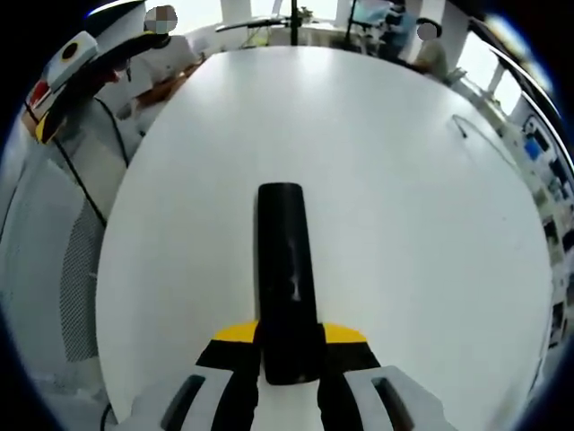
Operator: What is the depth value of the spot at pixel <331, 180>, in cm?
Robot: 17.1cm or so.
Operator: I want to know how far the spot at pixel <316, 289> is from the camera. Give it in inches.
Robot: I'd estimate 5.2in.
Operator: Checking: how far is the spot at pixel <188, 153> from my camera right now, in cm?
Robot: The camera is 18.7cm from the spot at pixel <188, 153>.
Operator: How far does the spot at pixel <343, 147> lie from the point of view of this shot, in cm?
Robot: Its depth is about 19.0cm.
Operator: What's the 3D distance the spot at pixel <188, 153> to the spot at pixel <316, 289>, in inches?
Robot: It comes to 7.8in.
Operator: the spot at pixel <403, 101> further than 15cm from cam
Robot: Yes
